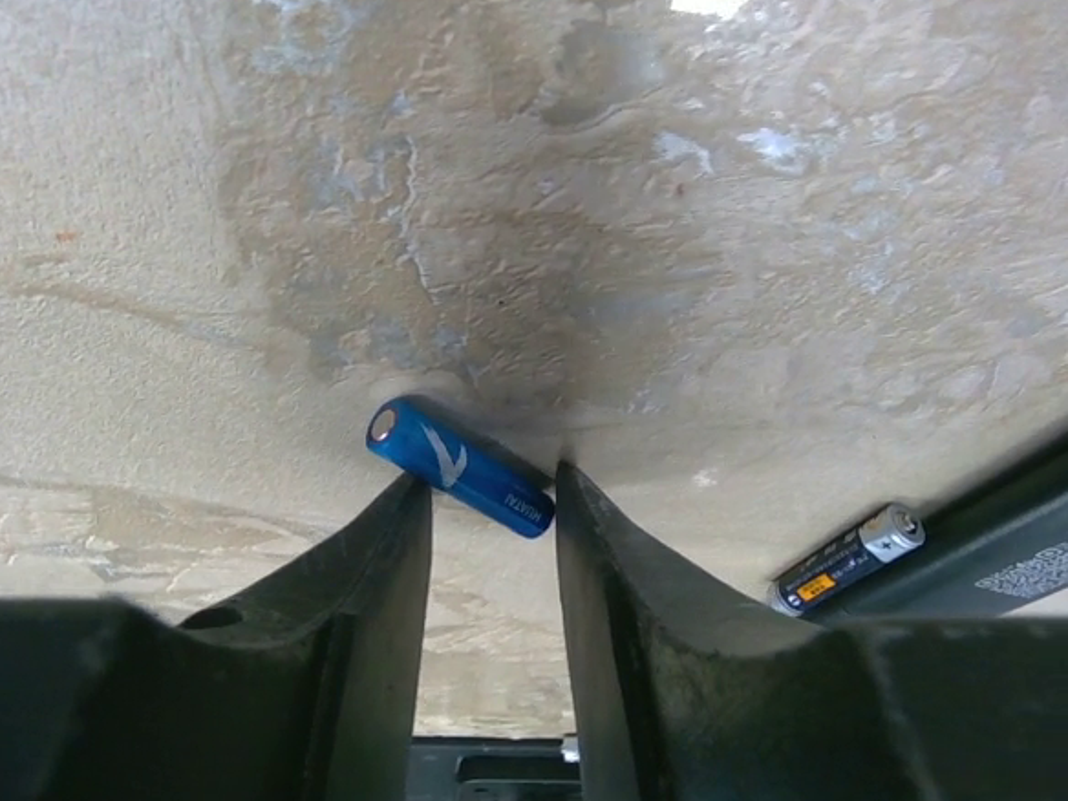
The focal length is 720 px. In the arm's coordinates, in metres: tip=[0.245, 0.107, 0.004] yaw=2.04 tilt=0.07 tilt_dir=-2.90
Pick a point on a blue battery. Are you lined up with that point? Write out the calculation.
Blue battery: at (416, 437)
Spot straight below the gripper: (490, 479)
Offset right in the image: about -0.014 m
Offset up in the image: about 0.022 m
Image right, in the arm's axes = (cos(yaw), sin(yaw)) = (cos(2.04), sin(2.04)) = (-0.452, 0.892)
Image up, in the arm's axes = (-sin(yaw), cos(yaw)) = (-0.892, -0.452)
Move = offset right * image right + offset up * image up = -0.014 * (-0.452, 0.892) + 0.022 * (-0.892, -0.452) = (-0.013, -0.022) m
New position = tip + move = (0.245, 0.107) + (-0.013, -0.022) = (0.232, 0.085) m
Length of the move = sqrt((-0.013)^2 + (-0.022)^2) = 0.026 m
Lined up (within 0.02 m)? 0.026 >= 0.02, so no
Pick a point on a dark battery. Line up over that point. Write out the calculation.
Dark battery: at (891, 533)
Spot straight below the gripper: (490, 479)
Offset right in the image: about 0.088 m
Offset up in the image: about -0.013 m
Image right, in the arm's axes = (cos(yaw), sin(yaw)) = (cos(2.04), sin(2.04)) = (-0.452, 0.892)
Image up, in the arm's axes = (-sin(yaw), cos(yaw)) = (-0.892, -0.452)
Move = offset right * image right + offset up * image up = 0.088 * (-0.452, 0.892) + (-0.013) * (-0.892, -0.452) = (-0.028, 0.084) m
New position = tip + move = (0.245, 0.107) + (-0.028, 0.084) = (0.217, 0.191) m
Length of the move = sqrt((-0.028)^2 + 0.084^2) = 0.089 m
Lined up to begin with (within 0.02 m)? 0.089 >= 0.02, so no
